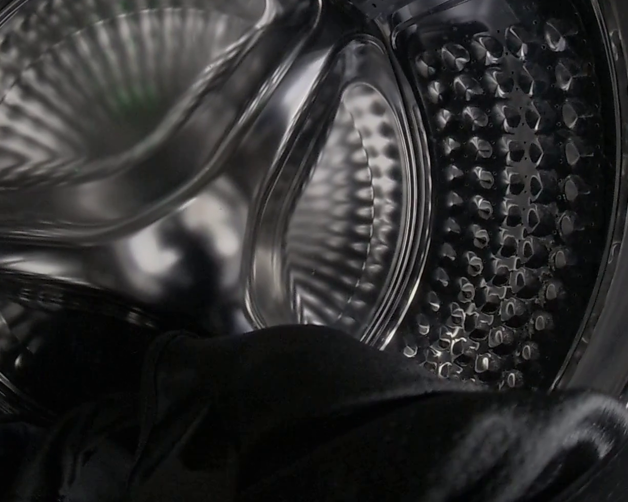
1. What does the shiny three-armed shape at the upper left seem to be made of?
It seems to be made of polished metal.
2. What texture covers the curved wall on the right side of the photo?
rows of raised bumps
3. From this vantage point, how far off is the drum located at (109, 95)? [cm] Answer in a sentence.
It's roughly 12.1 cm from the lens.
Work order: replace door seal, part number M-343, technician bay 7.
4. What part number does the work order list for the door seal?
M-343
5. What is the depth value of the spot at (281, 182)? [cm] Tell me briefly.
17.8 cm.
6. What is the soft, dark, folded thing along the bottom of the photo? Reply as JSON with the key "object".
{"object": "dark cloth"}
